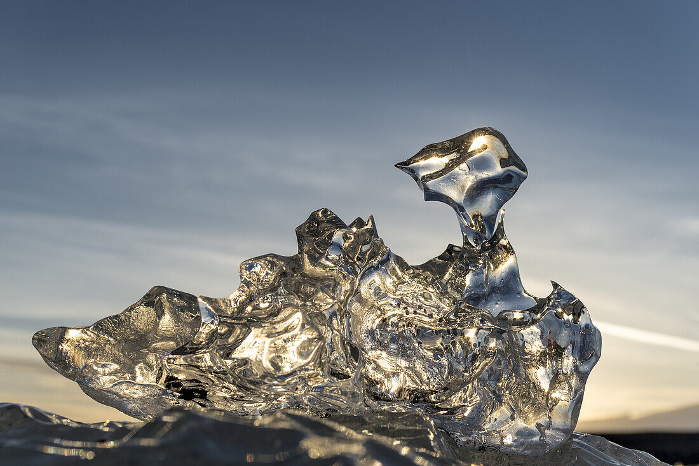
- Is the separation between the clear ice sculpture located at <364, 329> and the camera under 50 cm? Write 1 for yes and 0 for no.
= 0
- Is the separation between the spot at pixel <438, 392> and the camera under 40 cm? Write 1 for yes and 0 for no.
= 0
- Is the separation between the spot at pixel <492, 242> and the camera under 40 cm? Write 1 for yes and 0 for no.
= 0
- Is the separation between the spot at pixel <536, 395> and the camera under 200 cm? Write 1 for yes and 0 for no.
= 1
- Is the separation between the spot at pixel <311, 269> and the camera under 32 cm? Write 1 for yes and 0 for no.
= 0
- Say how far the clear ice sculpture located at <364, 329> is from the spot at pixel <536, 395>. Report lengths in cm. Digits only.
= 13.5
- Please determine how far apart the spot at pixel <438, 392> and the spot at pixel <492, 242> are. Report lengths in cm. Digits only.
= 13.7
